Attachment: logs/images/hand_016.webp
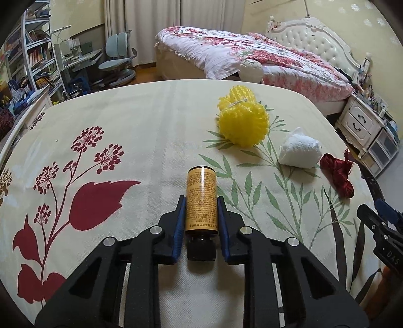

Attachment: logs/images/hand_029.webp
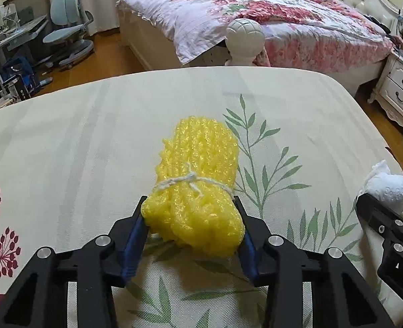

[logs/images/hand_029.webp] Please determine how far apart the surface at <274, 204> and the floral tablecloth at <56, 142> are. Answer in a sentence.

The surface at <274, 204> and the floral tablecloth at <56, 142> are 7.7 in apart.

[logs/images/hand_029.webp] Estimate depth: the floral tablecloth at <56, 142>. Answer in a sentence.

The distance between the camera and the floral tablecloth at <56, 142> comes out to 6.3 in.

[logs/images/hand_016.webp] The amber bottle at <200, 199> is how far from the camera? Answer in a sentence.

Measured from the camera, the amber bottle at <200, 199> is 4.0 in away.

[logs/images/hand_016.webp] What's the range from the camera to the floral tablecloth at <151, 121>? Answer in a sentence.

In camera coordinates, the floral tablecloth at <151, 121> has a depth of 7.8 in.

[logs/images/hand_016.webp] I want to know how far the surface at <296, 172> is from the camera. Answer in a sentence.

From the lens, the surface at <296, 172> is about 6.0 in away.

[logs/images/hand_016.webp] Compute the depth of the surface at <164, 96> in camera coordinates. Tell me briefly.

The scene depth at the surface at <164, 96> is 9.7 in.

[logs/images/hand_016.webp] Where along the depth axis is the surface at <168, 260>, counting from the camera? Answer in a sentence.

The distance between the camera and the surface at <168, 260> comes out to 2.4 in.

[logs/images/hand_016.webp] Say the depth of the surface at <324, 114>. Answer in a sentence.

Seen from the camera, the surface at <324, 114> lies at a depth of 40.6 in.

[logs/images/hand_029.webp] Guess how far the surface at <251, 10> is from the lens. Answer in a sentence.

The surface at <251, 10> has a depth from the camera of 17.2 in.

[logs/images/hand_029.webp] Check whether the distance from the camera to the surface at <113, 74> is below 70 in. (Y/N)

Y

